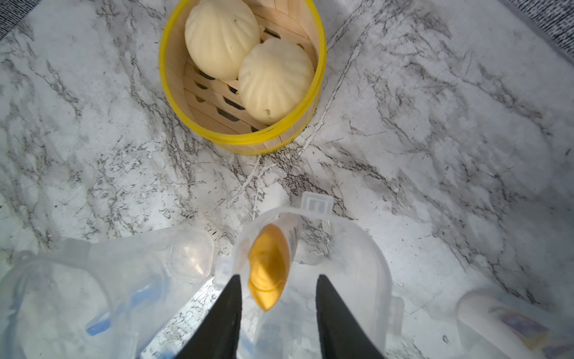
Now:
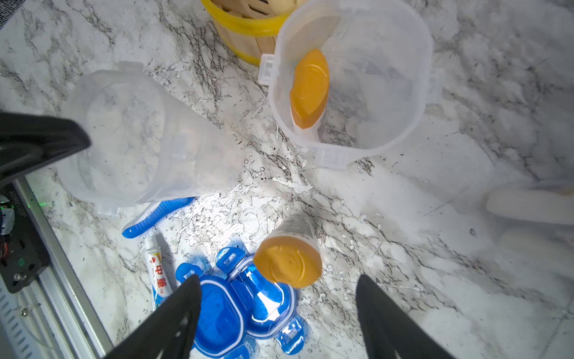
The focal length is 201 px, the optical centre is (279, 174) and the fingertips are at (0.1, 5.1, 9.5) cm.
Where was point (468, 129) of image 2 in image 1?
[441, 233]
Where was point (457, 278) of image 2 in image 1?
out of view
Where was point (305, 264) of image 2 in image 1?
out of view
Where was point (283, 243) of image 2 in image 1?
out of view
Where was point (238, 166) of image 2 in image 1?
[212, 259]
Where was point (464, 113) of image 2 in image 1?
[437, 216]
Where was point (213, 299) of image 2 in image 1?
out of view
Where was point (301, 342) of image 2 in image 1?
out of view
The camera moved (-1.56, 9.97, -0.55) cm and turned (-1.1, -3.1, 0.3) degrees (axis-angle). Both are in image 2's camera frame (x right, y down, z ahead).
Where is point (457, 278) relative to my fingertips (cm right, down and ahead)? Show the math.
Match in image 1: out of view, so can't triangulate
Depth by eye ≈ 20.7 cm
Right of the camera ≈ 18.4 cm
Down from the camera ≈ 10.0 cm
Offset = (right, down, depth) - fingertips = (18.4, 10.0, 20.7) - (0.1, 5.1, 9.5) = (18.3, 4.9, 11.2) cm
Would the fingertips close on that exact spot? no
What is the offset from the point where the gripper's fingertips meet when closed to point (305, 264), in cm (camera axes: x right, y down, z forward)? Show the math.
Match in image 1: out of view, so can't triangulate
Depth by eye ≈ 11.6 cm
Right of the camera ≈ 1.5 cm
Down from the camera ≈ 4.9 cm
Offset = (right, down, depth) - fingertips = (1.5, 4.9, 11.6) - (0.1, 5.1, 9.5) = (1.4, -0.2, 2.1) cm
Would the fingertips close on that exact spot? no
